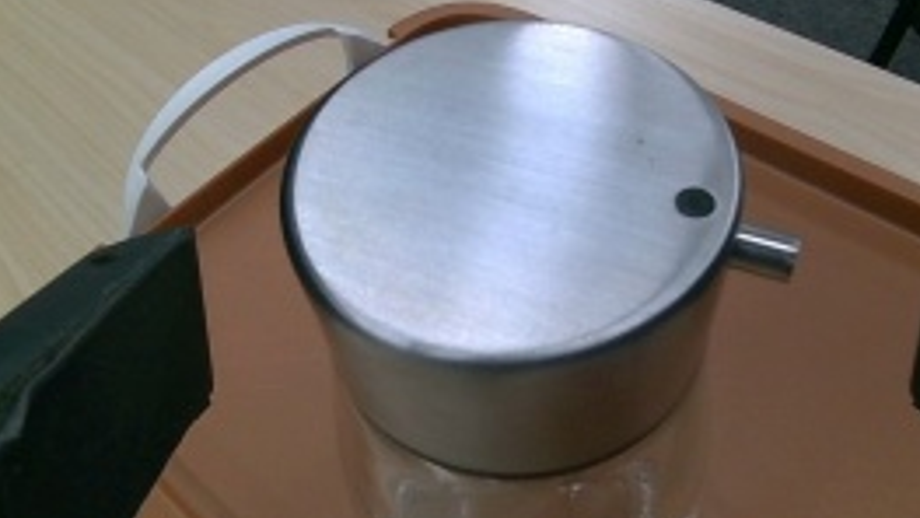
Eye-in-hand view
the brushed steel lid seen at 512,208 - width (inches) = 1.8
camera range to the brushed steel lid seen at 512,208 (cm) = 8.1
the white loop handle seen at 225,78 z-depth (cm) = 21.2
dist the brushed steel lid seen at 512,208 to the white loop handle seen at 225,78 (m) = 0.156
